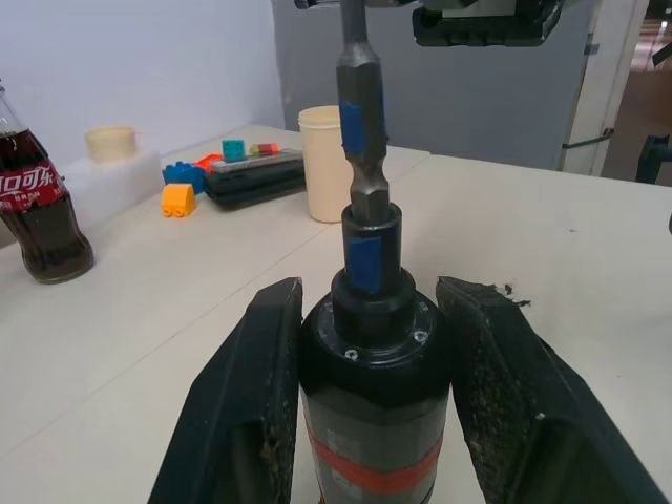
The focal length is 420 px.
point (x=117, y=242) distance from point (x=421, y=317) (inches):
18
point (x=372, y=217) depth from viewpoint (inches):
3
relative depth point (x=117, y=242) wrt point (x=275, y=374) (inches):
16
